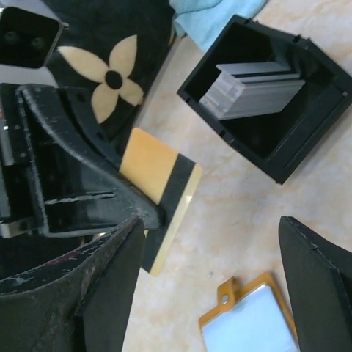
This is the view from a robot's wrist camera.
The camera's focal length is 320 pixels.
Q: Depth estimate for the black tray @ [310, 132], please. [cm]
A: Approximately 30.6 centimeters.
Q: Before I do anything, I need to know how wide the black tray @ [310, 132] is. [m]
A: Approximately 0.122 meters.
